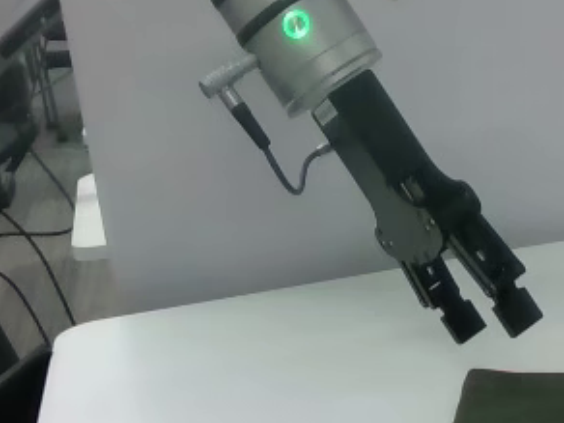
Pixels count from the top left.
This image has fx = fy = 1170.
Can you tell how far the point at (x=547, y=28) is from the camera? 85.4 centimetres.
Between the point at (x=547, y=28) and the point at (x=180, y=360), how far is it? 36.3 centimetres.
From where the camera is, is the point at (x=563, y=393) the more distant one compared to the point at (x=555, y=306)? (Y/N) N.
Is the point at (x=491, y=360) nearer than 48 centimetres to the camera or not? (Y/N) N.
